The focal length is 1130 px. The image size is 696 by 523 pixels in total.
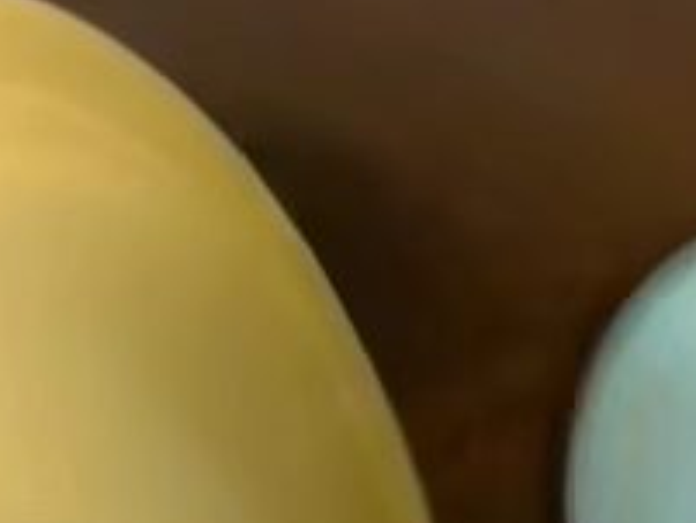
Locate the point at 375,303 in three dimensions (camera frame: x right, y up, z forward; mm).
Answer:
(9, -13, 331)

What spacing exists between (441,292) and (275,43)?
0.105 m

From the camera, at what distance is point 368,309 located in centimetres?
33.0

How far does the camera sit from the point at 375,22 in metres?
0.388

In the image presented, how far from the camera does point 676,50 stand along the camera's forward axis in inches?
15.52

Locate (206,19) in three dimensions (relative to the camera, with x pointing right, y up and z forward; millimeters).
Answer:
(-45, 78, 382)

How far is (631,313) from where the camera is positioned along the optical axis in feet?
1.020

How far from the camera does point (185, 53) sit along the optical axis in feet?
1.225

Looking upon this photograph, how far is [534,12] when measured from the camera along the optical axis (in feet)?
1.306

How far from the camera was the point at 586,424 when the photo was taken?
0.951 ft

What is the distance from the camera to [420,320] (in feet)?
1.080

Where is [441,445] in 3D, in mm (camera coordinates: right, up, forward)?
(26, -51, 309)

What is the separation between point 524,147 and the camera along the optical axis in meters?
0.366
